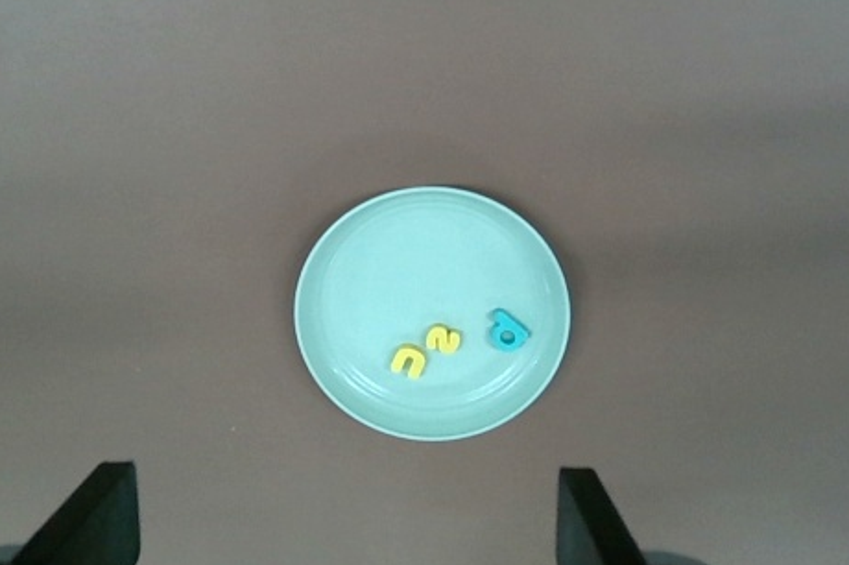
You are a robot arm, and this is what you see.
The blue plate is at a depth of 523 millimeters.
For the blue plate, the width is 197 millimeters.
